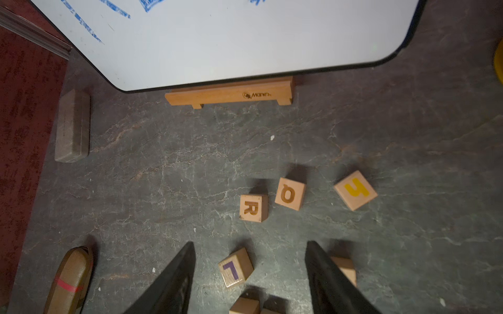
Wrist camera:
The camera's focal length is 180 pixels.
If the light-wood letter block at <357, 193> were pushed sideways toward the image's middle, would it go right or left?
left
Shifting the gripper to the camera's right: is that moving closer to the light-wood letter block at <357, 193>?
yes
